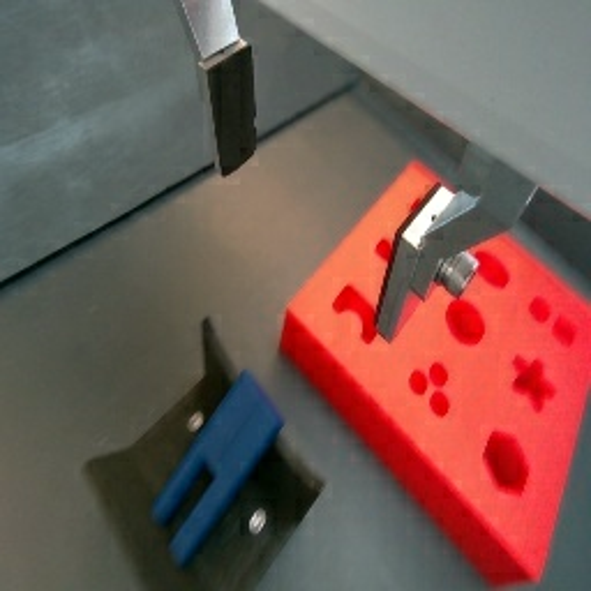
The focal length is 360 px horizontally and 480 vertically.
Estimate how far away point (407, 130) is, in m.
0.538
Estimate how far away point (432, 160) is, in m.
0.514
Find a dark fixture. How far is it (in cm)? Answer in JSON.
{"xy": [137, 474], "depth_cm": 26.5}
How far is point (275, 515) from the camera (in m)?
0.272
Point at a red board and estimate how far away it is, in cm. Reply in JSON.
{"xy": [462, 370], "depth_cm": 30.4}
